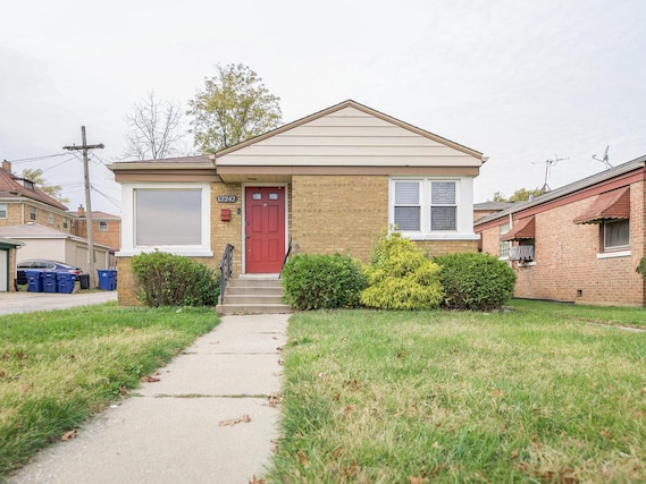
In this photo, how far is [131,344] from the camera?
4.87 m

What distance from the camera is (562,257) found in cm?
1521

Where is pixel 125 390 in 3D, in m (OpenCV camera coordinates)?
(-1.55, 1.17, 3.44)

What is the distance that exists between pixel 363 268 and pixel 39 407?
24.4ft

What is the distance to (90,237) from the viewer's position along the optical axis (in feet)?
82.0

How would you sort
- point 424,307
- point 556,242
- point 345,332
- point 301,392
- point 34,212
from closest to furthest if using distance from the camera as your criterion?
point 301,392
point 345,332
point 424,307
point 556,242
point 34,212

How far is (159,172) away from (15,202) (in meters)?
26.1

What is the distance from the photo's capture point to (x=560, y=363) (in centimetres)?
408

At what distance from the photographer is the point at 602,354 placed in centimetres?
455

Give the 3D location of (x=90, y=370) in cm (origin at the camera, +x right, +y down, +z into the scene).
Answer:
(-196, 108, 368)

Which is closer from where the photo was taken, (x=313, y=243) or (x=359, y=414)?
(x=359, y=414)

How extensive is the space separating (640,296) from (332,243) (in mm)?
7858

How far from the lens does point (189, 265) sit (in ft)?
31.4

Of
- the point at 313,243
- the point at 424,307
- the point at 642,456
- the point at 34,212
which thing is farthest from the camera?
the point at 34,212

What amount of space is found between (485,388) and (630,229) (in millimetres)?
11103

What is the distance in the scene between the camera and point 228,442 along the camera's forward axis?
248 centimetres

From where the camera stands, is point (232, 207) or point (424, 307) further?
point (232, 207)

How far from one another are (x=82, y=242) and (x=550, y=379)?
32.8 m

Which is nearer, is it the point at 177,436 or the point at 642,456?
the point at 642,456

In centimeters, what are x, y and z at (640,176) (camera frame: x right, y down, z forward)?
(799, -166, 1134)

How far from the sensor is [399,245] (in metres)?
9.46

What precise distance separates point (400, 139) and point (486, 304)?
4504 millimetres

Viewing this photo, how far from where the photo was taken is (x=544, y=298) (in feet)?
53.9
